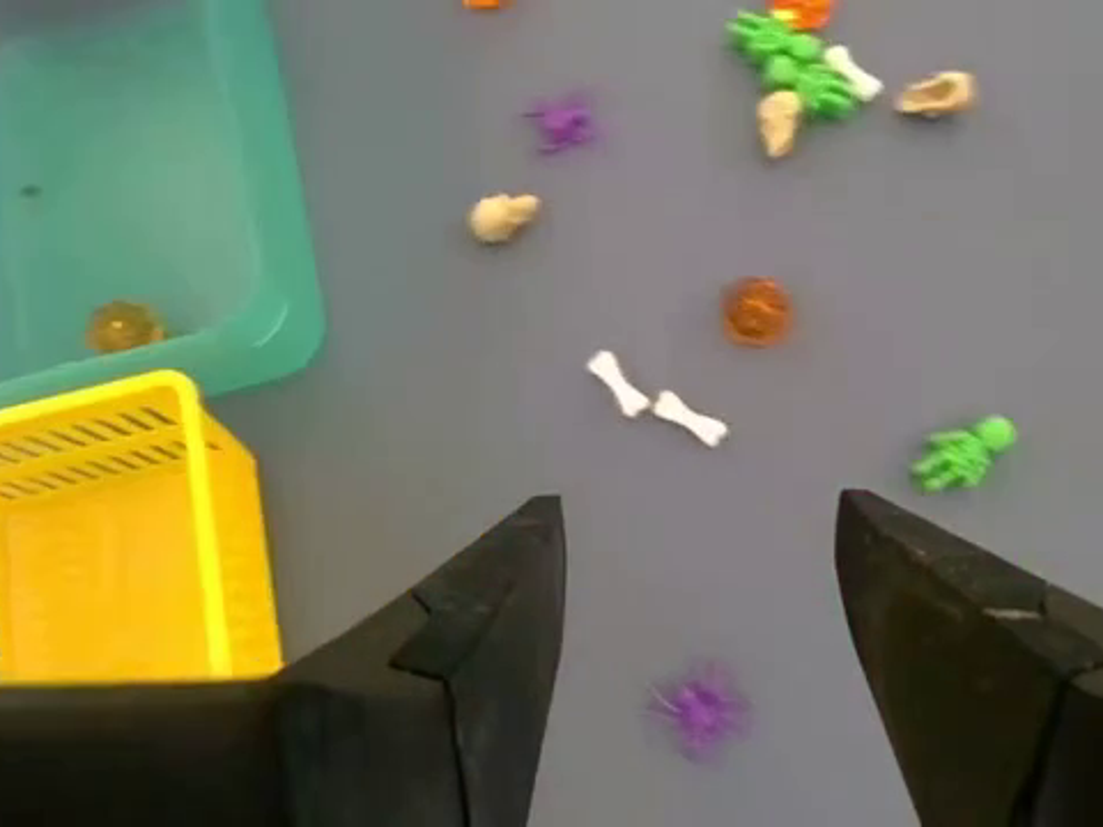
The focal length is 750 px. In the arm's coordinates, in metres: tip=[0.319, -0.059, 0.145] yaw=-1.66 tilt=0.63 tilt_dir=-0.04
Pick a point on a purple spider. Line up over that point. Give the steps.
Purple spider: at (702, 704)
Where the gripper would land: (668, 584)
Gap right in the picture ≈ 0.010 m
Gap up in the picture ≈ -0.037 m
Picture right, in the arm's axes = (cos(yaw), sin(yaw)) = (cos(-1.66), sin(-1.66)) = (-0.089, -0.996)
Picture up, in the arm's axes = (-sin(yaw), cos(yaw)) = (0.996, -0.089)
Move = gap right · picture right + gap up · picture up = 0.010 · (-0.089, -0.996) + (-0.037) · (0.996, -0.089) = (-0.038, -0.007) m
New position = tip + move = (0.319, -0.059) + (-0.038, -0.007) = (0.281, -0.066) m
Distance to move = √((-0.038)² + (-0.007)²) = 0.039 m
Lined up to begin with (within 0.02 m)? 0.039 ≥ 0.02, so no
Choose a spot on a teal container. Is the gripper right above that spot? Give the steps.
Teal container: at (99, 175)
Where the gripper would land: (668, 584)
Gap right in the picture ≈ -0.220 m
Gap up in the picture ≈ 0.155 m
Picture right, in the arm's axes = (cos(yaw), sin(yaw)) = (cos(-1.66), sin(-1.66)) = (-0.089, -0.996)
Picture up, in the arm's axes = (-sin(yaw), cos(yaw)) = (0.996, -0.089)
Move = gap right · picture right + gap up · picture up = -0.220 · (-0.089, -0.996) + 0.155 · (0.996, -0.089) = (0.174, 0.205) m
New position = tip + move = (0.319, -0.059) + (0.174, 0.205) = (0.493, 0.146) m
Distance to move = √(0.174² + 0.205²) = 0.269 m
Lined up (within 0.02 m)? 0.269 ≥ 0.02, so no
